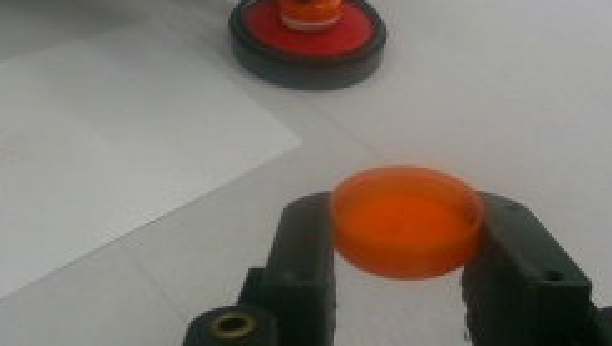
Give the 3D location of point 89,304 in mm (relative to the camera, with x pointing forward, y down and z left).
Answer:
(153, 36, 59)

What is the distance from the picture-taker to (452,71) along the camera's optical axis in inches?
9.69

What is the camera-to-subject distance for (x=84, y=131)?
202mm

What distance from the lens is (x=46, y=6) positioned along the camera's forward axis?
10.28 inches

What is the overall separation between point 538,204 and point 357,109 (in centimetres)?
7.9

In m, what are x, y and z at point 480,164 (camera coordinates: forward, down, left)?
(0.202, -0.003, -0.066)

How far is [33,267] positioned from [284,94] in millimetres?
112

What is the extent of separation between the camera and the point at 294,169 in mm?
195

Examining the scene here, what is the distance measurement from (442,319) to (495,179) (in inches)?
2.63

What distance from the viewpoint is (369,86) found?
0.767 feet

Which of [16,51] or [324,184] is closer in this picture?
[324,184]

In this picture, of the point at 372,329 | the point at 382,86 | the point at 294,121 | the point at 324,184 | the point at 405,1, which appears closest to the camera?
the point at 372,329

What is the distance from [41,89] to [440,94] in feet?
0.52

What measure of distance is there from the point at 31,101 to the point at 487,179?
0.17 m

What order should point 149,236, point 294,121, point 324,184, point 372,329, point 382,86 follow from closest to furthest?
point 372,329
point 149,236
point 324,184
point 294,121
point 382,86

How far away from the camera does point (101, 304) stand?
15.3cm

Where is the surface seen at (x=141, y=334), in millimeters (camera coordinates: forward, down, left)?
(147, 43, 43)

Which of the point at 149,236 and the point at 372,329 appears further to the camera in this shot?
the point at 149,236

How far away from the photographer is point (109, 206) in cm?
17.8

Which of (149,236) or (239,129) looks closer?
(149,236)

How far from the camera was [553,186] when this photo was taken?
19.5cm

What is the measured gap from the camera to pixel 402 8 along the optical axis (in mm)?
284

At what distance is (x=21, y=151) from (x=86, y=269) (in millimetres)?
58
